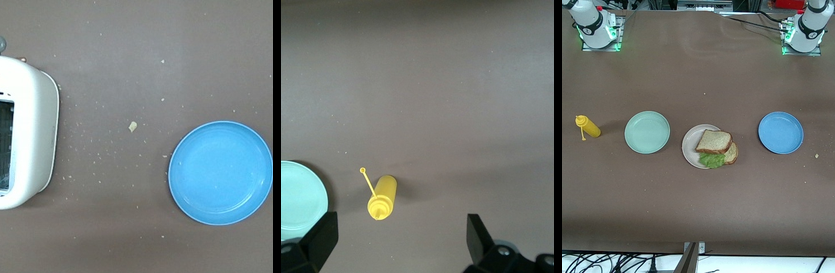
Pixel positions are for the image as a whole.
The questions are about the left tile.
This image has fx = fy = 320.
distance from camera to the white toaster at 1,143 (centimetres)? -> Around 47.9 cm
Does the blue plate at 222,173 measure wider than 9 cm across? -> Yes
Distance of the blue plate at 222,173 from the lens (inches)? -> Around 24.2 in
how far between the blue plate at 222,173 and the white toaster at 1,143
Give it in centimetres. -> Around 40.2 cm
